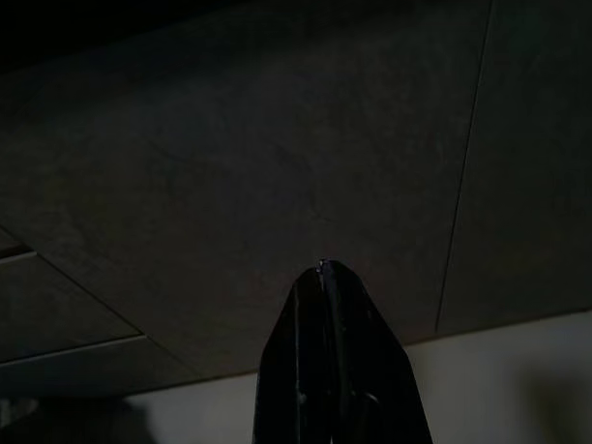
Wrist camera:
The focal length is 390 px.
Q1. Which of the point at (541, 225) and the point at (176, 73) is the camera farther from?
A1. The point at (541, 225)

Q2. Is the point at (442, 70) or is the point at (46, 323) the farther one from the camera?
A2. The point at (46, 323)

Q3. The point at (169, 100) or the point at (406, 259), farther from camera?
A3. The point at (406, 259)

Q4. Camera-to-point at (550, 220) range?
A4. Approximately 50.0 cm

Q5. From the point at (550, 220), how far is the point at (406, 259)?
A5. Approximately 18.7 cm

